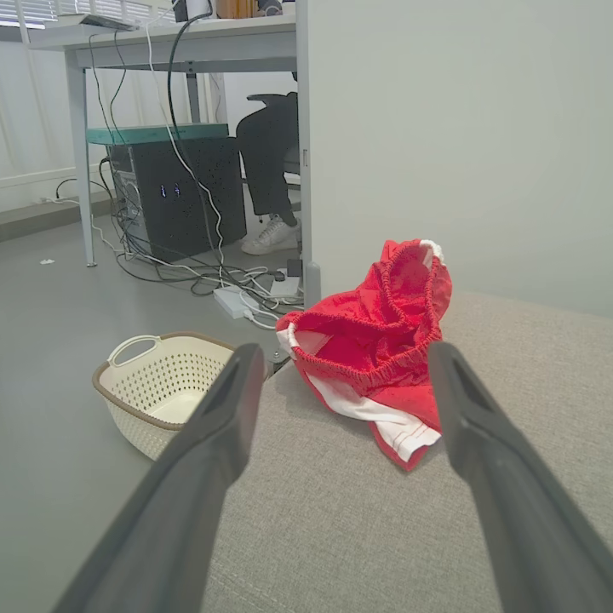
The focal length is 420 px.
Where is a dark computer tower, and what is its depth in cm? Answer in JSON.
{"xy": [168, 215], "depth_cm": 170.2}
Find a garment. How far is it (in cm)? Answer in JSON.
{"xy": [270, 126], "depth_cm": 162.8}
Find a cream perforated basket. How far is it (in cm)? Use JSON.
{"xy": [152, 386], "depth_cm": 89.6}
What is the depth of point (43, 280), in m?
1.613
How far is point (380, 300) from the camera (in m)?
0.357
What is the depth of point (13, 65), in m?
2.020
